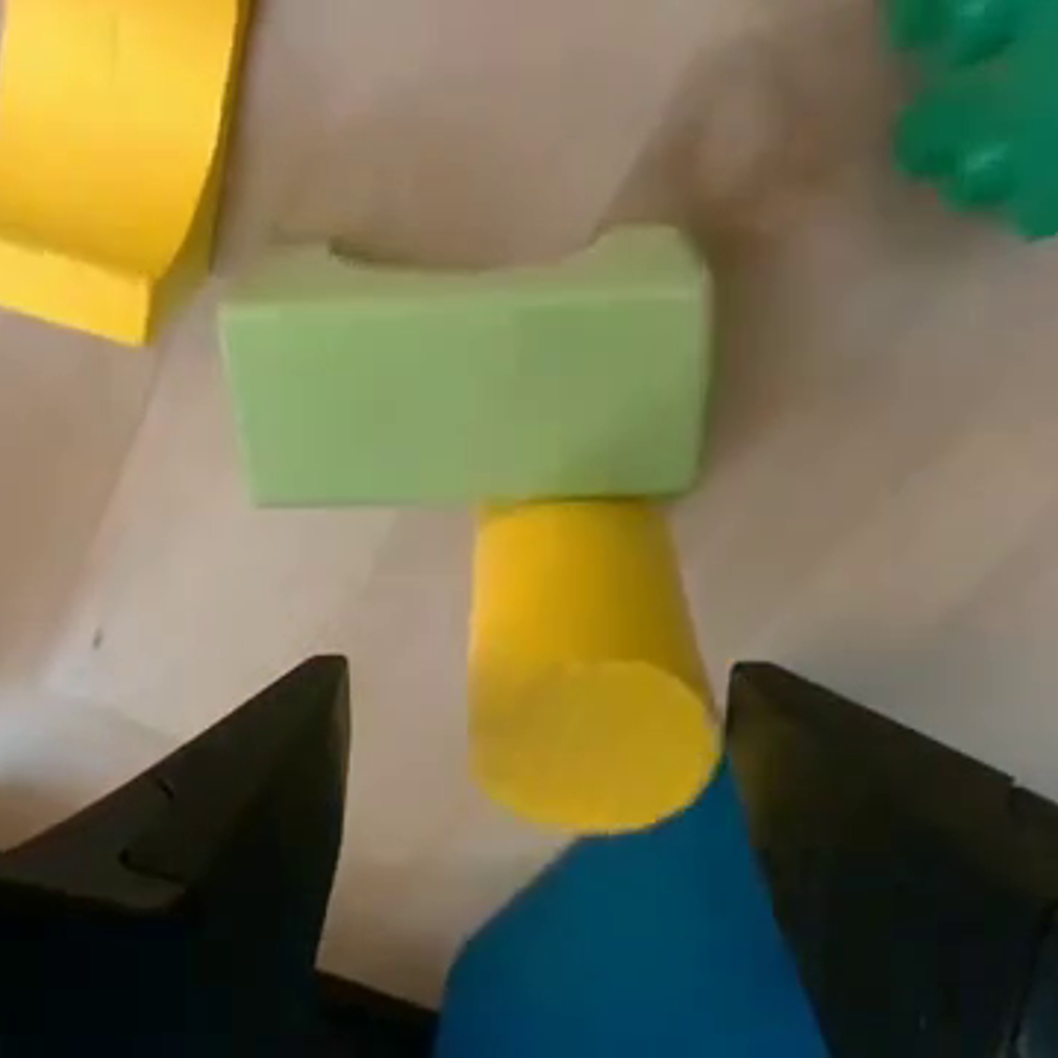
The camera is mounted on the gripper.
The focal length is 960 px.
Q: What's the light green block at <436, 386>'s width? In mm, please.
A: 29
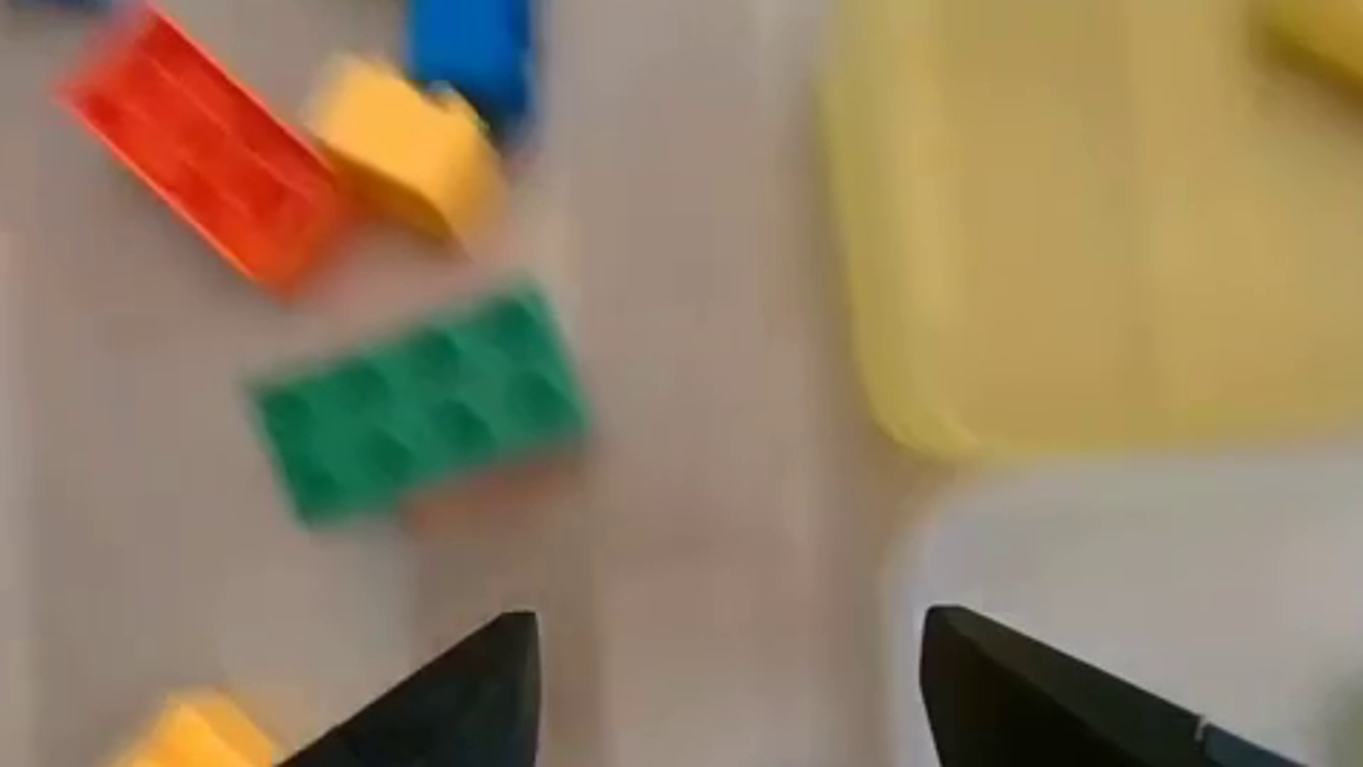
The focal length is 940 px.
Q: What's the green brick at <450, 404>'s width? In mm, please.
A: 30
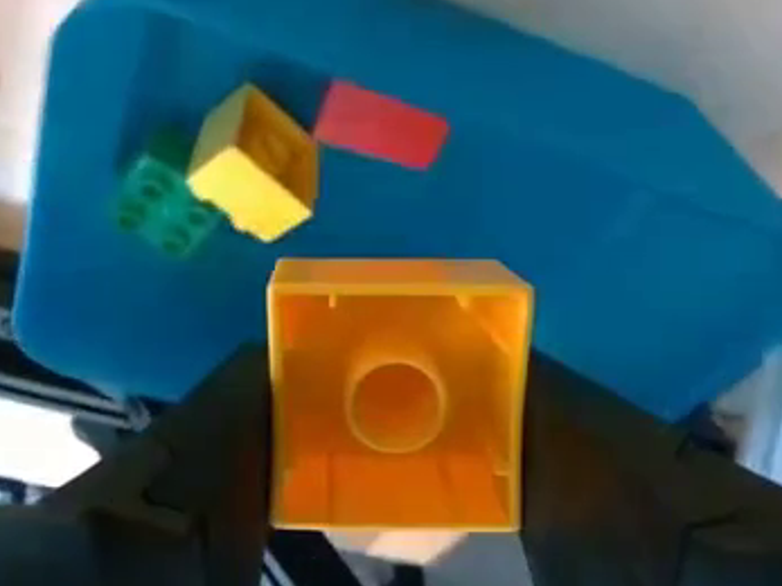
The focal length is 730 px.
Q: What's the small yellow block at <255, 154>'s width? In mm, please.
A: 40
